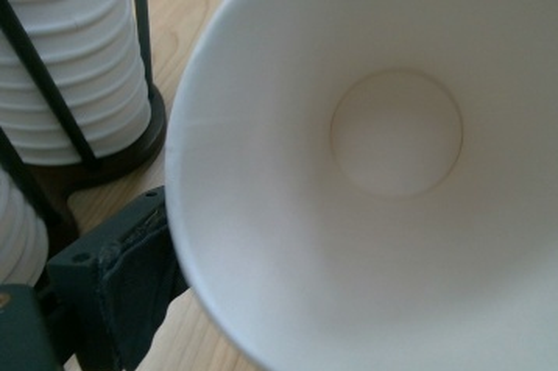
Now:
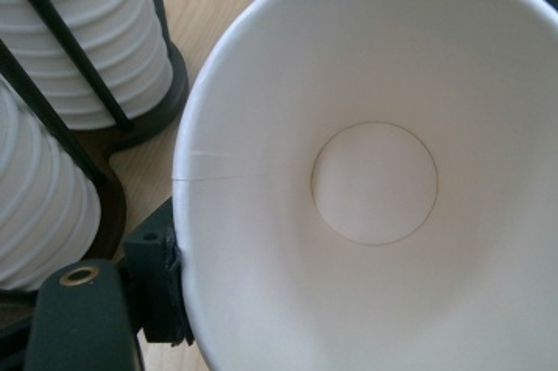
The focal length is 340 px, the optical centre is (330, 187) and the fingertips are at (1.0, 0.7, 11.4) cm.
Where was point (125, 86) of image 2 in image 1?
[97, 124]
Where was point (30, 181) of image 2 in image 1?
out of view
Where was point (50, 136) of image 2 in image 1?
[3, 171]
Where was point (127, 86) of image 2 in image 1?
[99, 124]
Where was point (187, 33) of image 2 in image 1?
[172, 77]
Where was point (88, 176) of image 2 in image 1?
[39, 215]
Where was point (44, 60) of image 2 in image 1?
[10, 92]
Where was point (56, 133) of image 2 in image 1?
[10, 168]
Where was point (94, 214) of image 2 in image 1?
[39, 256]
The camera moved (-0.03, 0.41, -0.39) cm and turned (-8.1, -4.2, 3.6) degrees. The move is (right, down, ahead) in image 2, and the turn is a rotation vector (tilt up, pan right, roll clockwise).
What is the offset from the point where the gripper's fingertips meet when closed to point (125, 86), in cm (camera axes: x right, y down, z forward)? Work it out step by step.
Same point in image 1: (97, 124)
Lens distortion: small
Without the rotation = (97, 124) rotated by (8.1, 4.2, -3.6) degrees = (120, 91)
Parallax in x = 120 - 125 = -5 px, too small to triangulate
Depth by eye ≈ 18.4 cm
Right of the camera = (x - centre x) · depth / focal length = (125 - 330) · 18.4 / 340 = -11.1 cm
Down from the camera = (y - centre y) · depth / focal length = (86 - 187) · 18.4 / 340 = -5.5 cm
From the fingertips = (right, down, depth) - fingertips = (-11.1, -5.5, 18.4) - (1.0, 0.7, 11.4) = (-12.1, -6.2, 7.0) cm
Would the fingertips close on that exact spot? no
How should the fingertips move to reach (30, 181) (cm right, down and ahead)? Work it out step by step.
Same point in image 1: out of view, so can't triangulate
Depth by eye ≈ 12.6 cm
Right of the camera ≈ -11.3 cm
Down from the camera ≈ -0.2 cm
From the fingertips = (right, down, depth) - fingertips = (-11.3, -0.2, 12.6) - (1.0, 0.7, 11.4) = (-12.3, -0.9, 1.2) cm
Would the fingertips close on that exact spot? no
